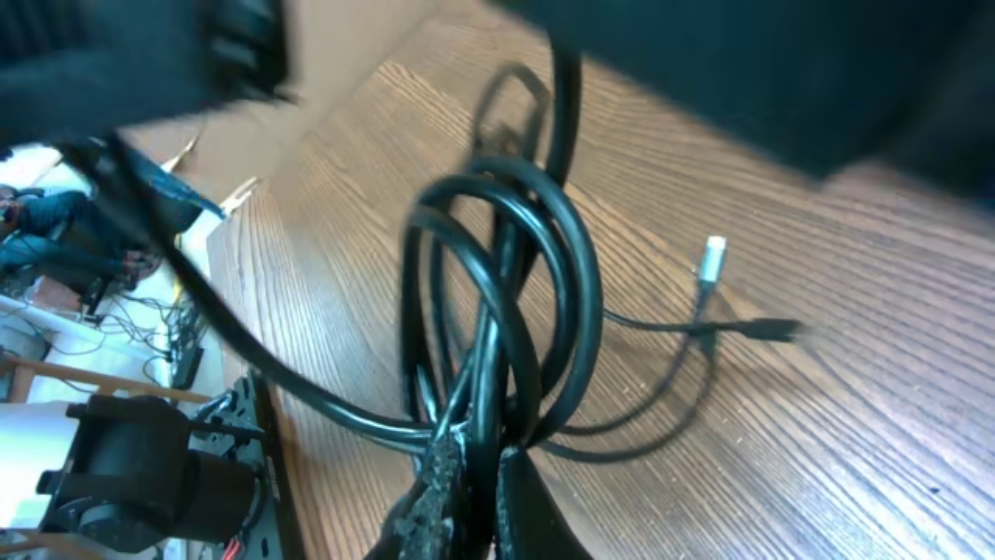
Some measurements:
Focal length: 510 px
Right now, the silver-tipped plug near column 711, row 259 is 29.4 cm from the gripper tips.
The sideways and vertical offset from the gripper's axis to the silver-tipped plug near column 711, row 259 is 14.7 cm right and 6.0 cm down.
